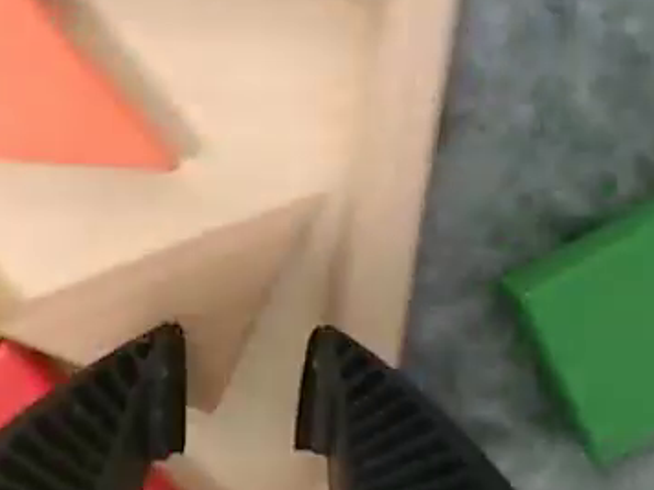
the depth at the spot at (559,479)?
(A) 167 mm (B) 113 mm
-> (A) 167 mm
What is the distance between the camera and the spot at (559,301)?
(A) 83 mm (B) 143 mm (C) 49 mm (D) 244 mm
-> (B) 143 mm
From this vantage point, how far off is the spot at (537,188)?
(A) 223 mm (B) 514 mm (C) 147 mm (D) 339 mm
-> (C) 147 mm
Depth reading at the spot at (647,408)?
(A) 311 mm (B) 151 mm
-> (B) 151 mm
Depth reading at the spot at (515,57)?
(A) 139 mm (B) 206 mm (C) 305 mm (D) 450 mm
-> (A) 139 mm
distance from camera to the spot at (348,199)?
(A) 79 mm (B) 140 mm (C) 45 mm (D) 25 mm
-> (B) 140 mm
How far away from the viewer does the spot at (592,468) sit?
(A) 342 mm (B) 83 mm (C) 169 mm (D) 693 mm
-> (C) 169 mm
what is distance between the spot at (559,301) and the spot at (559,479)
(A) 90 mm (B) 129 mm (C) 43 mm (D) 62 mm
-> (C) 43 mm
